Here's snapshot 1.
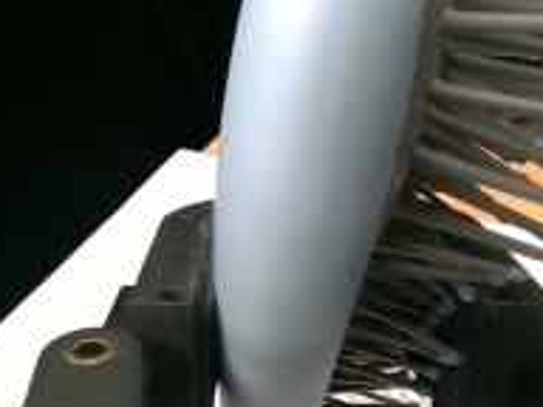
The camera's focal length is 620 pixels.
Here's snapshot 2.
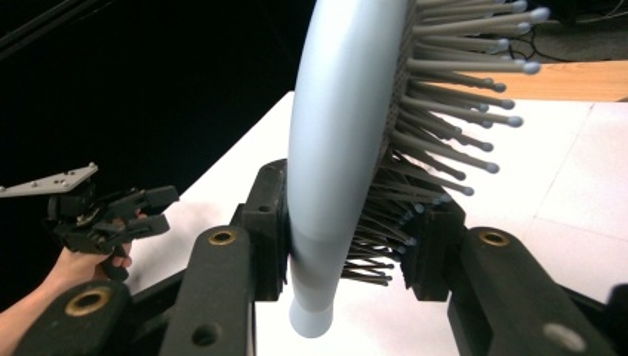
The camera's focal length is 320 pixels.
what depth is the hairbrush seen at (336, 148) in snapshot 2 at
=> 0.061 m
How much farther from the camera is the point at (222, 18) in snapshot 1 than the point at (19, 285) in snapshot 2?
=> 0.591 m
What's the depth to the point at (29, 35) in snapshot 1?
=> 1.151 m
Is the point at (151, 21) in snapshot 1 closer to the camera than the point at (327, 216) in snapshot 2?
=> No
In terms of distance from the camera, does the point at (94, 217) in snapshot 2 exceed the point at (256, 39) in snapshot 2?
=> No
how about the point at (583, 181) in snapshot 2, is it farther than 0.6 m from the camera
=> No
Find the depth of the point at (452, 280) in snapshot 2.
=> 0.078 m
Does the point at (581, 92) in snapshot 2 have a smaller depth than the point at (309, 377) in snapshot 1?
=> No
